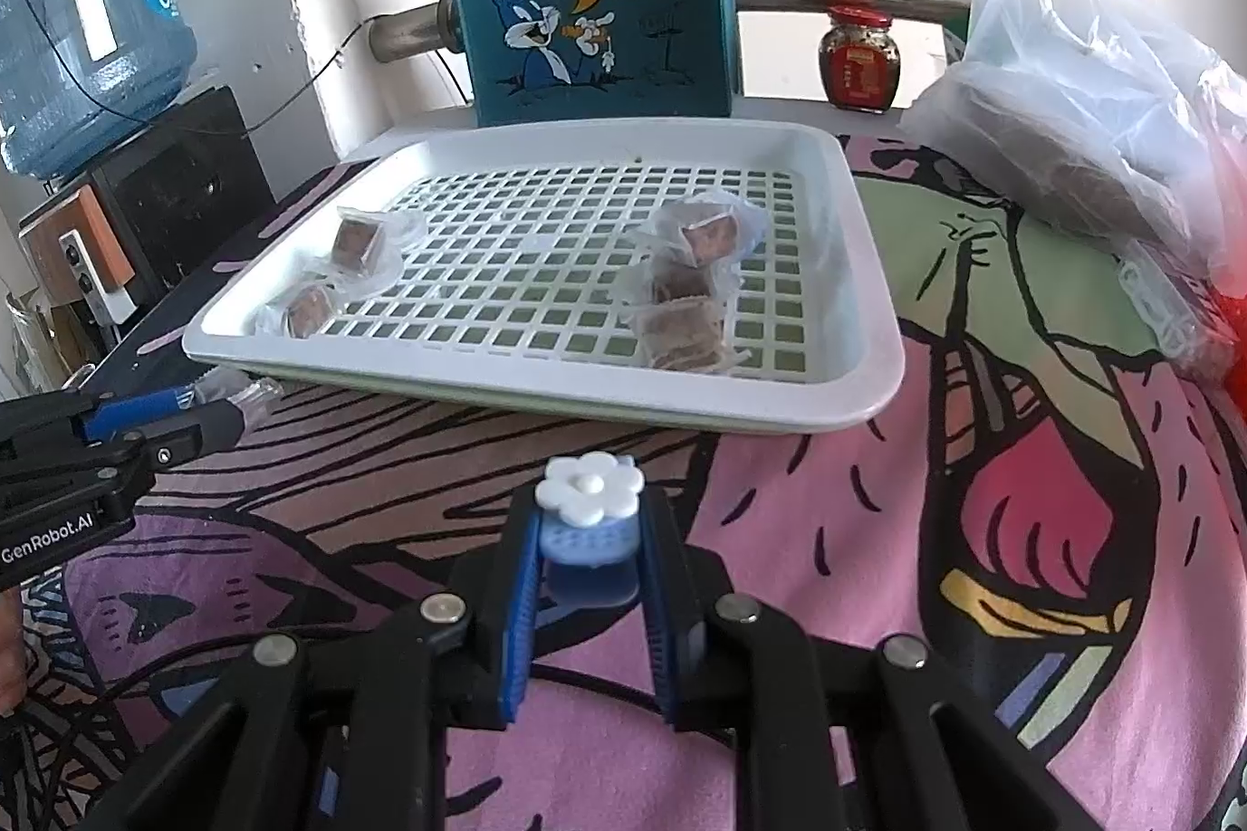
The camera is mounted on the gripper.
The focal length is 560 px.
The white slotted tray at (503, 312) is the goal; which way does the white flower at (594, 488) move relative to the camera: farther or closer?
farther
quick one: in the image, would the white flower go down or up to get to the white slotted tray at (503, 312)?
up
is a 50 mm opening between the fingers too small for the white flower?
no
